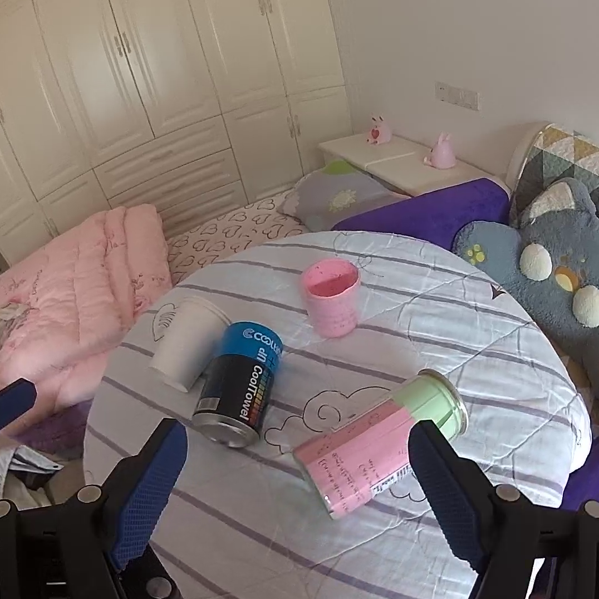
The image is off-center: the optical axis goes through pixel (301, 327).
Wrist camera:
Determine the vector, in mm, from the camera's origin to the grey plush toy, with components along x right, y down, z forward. [649, -118, 555]
